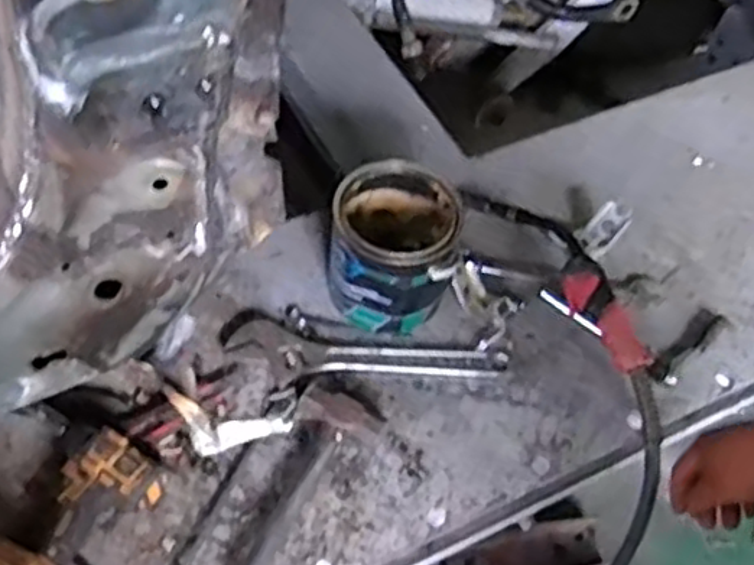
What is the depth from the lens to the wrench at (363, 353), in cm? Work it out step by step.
Opposite edges: (218, 344), (504, 346)
Actual size parallel to the image plane ~ 36.1 cm
Size in the image = sqrt((504 - 218)**2 + (346 - 344)**2) = 286 px
Focal length ~ 850 px
Depth = focal length * actual size / size in the image = 850 * 36.1 / 286 = 107.3 cm
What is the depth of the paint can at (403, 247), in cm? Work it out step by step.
Opposite edges: (394, 158), (394, 335)
Actual size parallel to the image plane ~ 22.6 cm
Size in the image = 335 - 158 = 177 px
Depth = focal length * actual size / size in the image = 850 * 22.6 / 177 = 108.5 cm
